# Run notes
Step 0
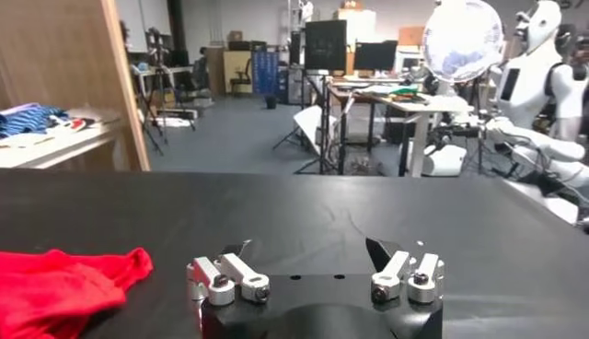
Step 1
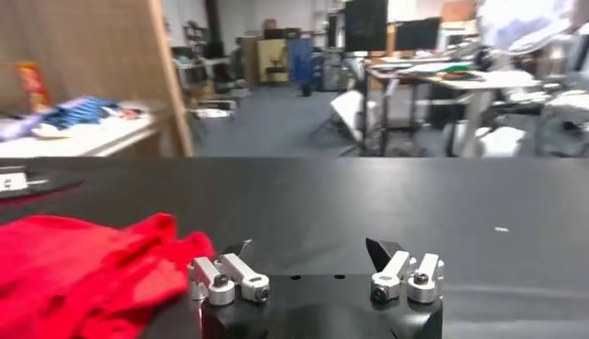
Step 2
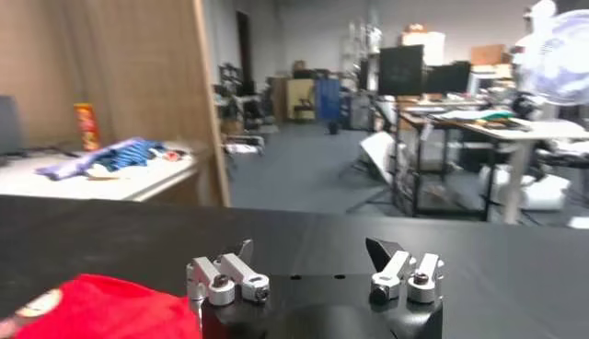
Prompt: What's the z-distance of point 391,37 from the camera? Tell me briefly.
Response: By my estimate, point 391,37 is 659.6 cm from the camera.

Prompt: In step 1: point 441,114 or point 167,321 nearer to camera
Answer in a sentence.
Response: Out of point 441,114 and point 167,321, closest to the camera is point 167,321.

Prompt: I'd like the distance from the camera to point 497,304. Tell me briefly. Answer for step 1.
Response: The camera is separated from point 497,304 by 27.6 cm.

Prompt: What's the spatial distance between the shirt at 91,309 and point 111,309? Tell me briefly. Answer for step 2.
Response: Straight-line distance, the shirt at 91,309 to point 111,309: 2.2 cm.

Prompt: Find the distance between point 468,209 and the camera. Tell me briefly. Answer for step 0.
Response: Point 468,209 appears at a camera distance of 52.0 cm.

